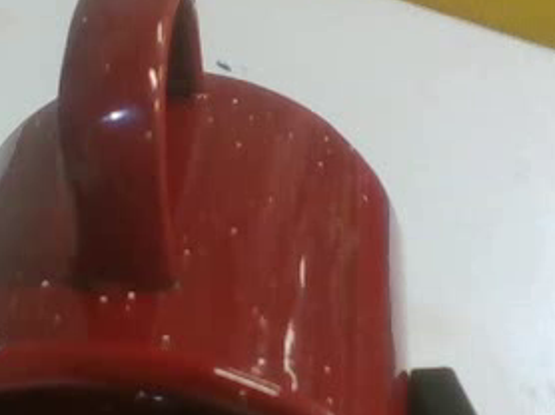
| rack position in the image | no rack in this image |
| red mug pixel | (184, 362) |
